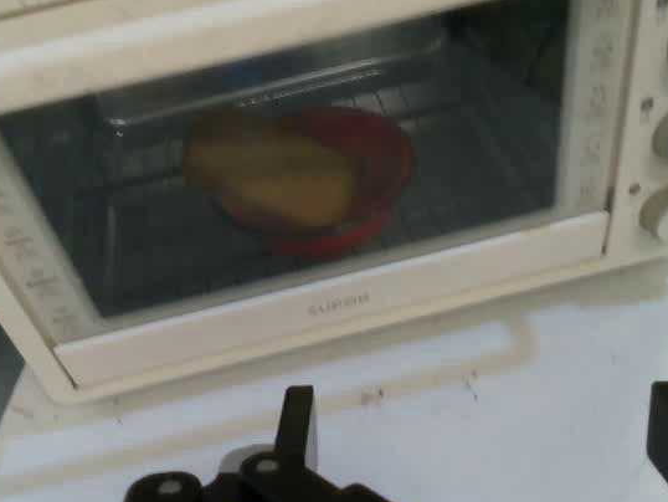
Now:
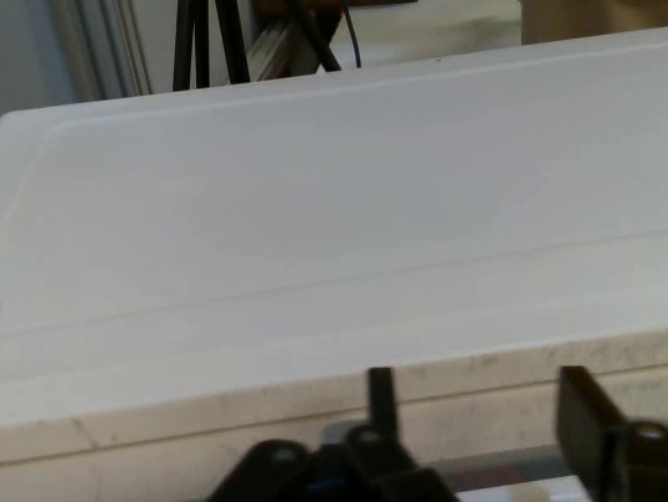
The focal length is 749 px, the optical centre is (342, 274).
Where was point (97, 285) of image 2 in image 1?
out of view
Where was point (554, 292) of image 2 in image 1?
out of view
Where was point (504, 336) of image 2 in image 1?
out of view
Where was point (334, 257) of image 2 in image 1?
out of view
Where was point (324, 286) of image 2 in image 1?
out of view
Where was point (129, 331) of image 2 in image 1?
out of view
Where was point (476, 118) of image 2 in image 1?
out of view
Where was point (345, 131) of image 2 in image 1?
out of view
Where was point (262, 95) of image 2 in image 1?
out of view
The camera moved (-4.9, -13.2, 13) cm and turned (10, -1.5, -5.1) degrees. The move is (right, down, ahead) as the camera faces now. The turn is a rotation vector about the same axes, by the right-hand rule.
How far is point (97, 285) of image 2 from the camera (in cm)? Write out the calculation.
Same point in image 1: out of view, so can't triangulate
Depth by eye ≈ 30.7 cm
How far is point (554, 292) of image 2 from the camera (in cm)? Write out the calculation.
Same point in image 1: out of view, so can't triangulate
Depth by eye ≈ 27.1 cm
